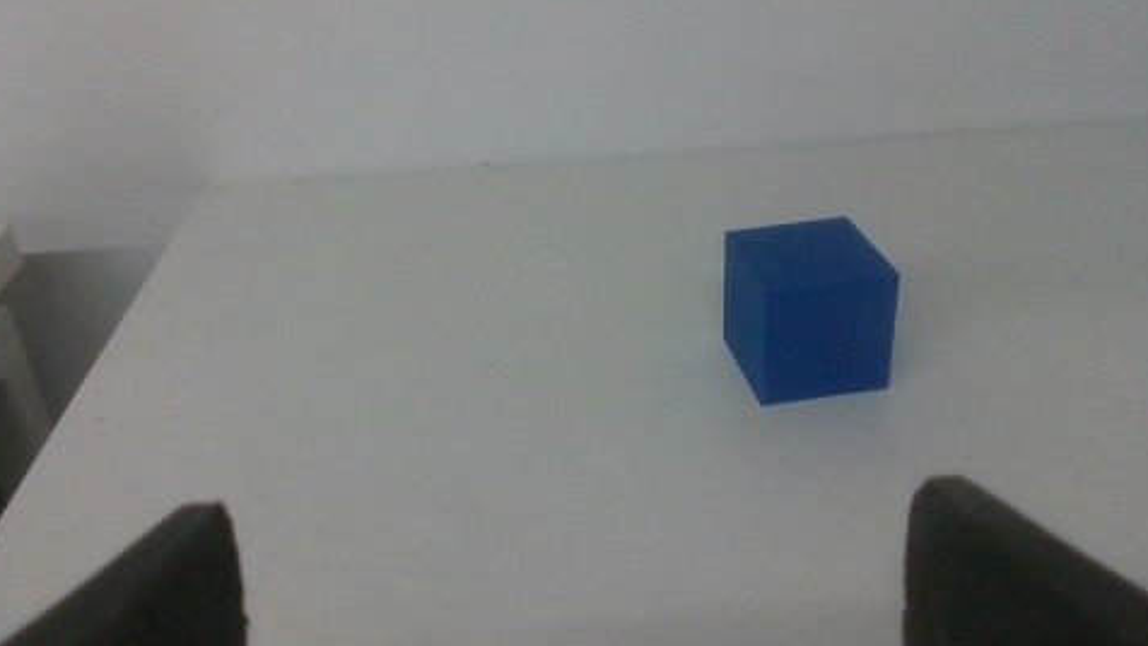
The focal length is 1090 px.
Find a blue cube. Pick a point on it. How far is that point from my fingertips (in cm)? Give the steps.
Where the fingertips would meet: at (583, 576), depth ≈ 11.9 cm
Blue cube: at (813, 283), depth ≈ 39.3 cm
Ahead = object depth − fingertip depth = 39.3 − 11.9 = 27.4 cm
Right of the fingertips ≈ 9.2 cm
Down from the fingertips ≈ -3.4 cm
Distance = √(ahead² + right² + down²) = √(27.4² + 9.2² + (-3.4)²) = 29.1 cm
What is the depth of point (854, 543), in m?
0.350
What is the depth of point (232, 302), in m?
0.526
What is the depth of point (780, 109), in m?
0.626
